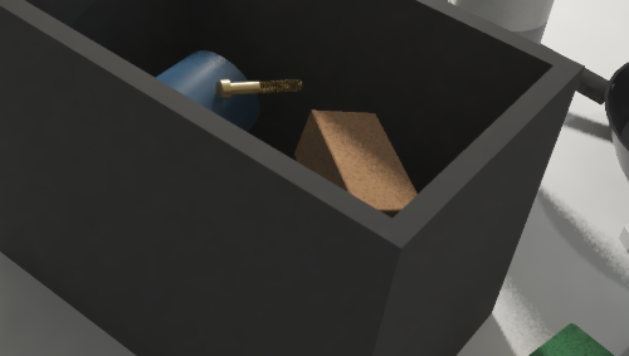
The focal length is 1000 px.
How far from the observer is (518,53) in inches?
23.21

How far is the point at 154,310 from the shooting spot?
615 mm

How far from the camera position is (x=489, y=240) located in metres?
0.603

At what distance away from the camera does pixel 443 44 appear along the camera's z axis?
619 mm

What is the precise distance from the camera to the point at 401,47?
0.639 m

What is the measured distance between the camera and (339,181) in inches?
22.82
